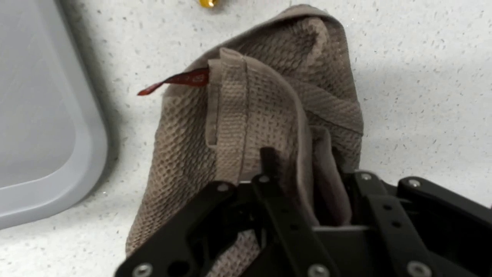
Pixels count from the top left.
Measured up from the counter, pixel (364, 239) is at 0.130 m.
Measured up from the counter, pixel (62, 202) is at 0.016 m.
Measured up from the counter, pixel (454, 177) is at 0.000 m.
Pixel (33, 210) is 0.016 m above the counter.
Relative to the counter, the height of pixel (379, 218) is 0.128 m.
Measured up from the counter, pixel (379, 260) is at 0.139 m.
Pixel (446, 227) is 0.127 m above the counter.
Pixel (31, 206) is 0.015 m above the counter.
